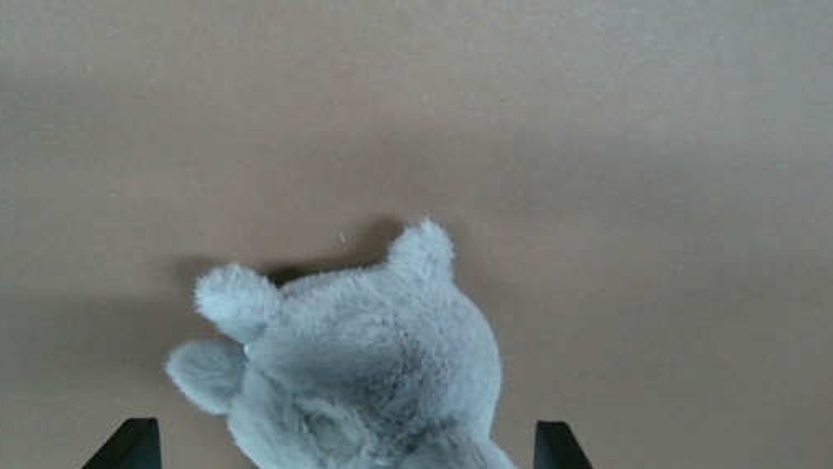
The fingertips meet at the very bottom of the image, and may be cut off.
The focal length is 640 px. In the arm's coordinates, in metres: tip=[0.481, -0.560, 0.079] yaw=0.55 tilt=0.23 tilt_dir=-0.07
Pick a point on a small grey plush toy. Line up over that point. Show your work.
Small grey plush toy: pixel (358, 407)
Spot straight below the gripper: (339, 420)
Offset right in the picture ≈ 0.007 m
Offset up in the picture ≈ 0.003 m
Picture right, in the arm's axes = (cos(yaw), sin(yaw)) = (cos(0.55), sin(0.55)) = (0.853, 0.523)
Picture up, in the arm's axes = (-sin(yaw), cos(yaw)) = (-0.523, 0.853)
Move = offset right · picture right + offset up · picture up = 0.007 · (0.853, 0.523) + 0.003 · (-0.523, 0.853) = (0.004, 0.006) m
New position = tip + move = (0.481, -0.560) + (0.004, 0.006) = (0.485, -0.554) m
Distance to move = √(0.004² + 0.006²) = 0.007 m
Lined up before moving (within 0.02 m)? 0.007 < 0.02, so yes
